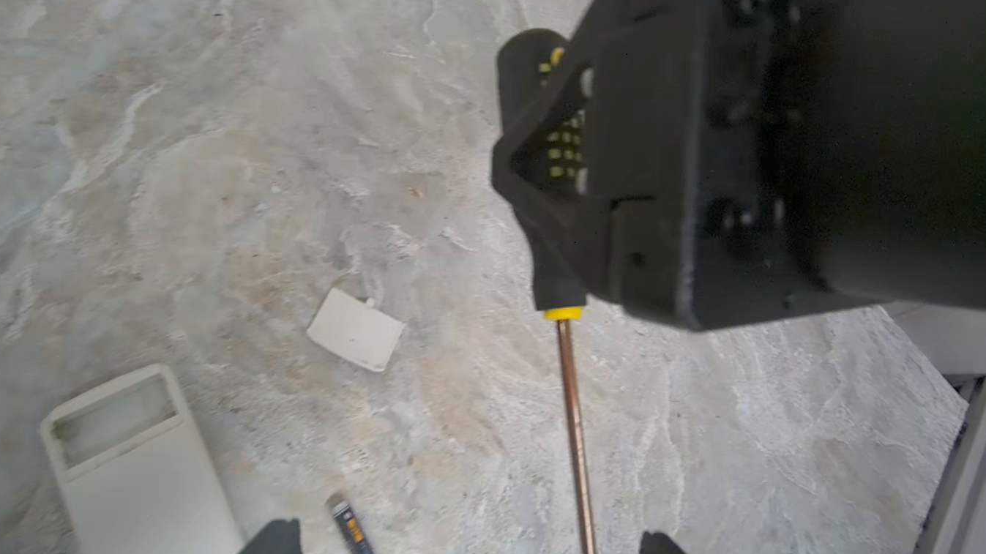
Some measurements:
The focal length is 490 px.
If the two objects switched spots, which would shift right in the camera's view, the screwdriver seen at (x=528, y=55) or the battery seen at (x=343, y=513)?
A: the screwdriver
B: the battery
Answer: B
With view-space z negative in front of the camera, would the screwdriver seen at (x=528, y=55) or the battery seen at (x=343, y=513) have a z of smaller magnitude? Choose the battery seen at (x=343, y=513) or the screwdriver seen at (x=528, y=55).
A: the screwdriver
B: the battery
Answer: A
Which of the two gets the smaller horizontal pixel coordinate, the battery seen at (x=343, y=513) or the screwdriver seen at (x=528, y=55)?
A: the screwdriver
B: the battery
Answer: B
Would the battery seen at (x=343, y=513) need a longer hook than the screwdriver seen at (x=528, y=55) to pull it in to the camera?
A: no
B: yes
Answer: B
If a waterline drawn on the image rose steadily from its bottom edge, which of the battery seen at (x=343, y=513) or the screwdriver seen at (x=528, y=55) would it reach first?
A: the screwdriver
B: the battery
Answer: B
